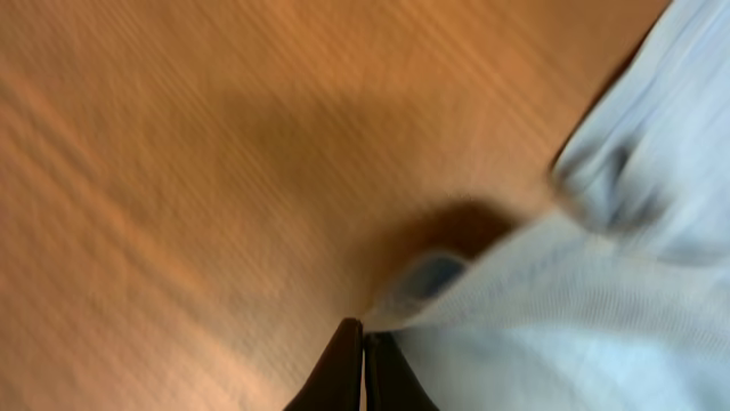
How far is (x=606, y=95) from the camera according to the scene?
0.431ft

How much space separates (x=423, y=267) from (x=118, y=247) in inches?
4.61

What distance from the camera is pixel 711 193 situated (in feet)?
0.416

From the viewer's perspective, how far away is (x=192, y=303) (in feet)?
0.457

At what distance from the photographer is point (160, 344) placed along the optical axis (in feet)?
0.458

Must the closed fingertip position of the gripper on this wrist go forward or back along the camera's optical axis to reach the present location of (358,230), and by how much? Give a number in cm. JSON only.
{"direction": "forward", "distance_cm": 4.0}

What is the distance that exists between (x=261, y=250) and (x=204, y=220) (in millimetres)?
25

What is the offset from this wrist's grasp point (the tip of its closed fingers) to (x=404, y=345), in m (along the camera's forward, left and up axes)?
(0.037, -0.015, -0.016)

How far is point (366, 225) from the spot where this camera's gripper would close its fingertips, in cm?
4.8

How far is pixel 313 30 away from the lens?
140mm

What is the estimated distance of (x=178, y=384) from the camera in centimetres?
13.8

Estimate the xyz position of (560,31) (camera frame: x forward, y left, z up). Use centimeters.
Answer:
(13.3, -7.1, 6.4)

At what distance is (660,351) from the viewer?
0.125 meters

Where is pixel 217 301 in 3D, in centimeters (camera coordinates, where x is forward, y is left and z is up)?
(13.8, 5.6, -3.6)

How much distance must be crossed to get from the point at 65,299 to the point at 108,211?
0.038 metres

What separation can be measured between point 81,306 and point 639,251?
207mm

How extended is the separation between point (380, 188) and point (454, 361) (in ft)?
0.219

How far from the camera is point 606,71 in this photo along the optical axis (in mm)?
132

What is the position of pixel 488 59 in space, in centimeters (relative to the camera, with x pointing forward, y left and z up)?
(13.5, -4.5, 5.4)

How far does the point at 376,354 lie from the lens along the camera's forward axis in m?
0.073

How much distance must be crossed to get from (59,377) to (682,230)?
0.235 metres

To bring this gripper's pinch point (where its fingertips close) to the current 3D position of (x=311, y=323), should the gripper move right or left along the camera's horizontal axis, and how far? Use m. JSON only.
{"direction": "left", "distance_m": 0.019}

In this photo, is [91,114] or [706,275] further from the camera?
[91,114]
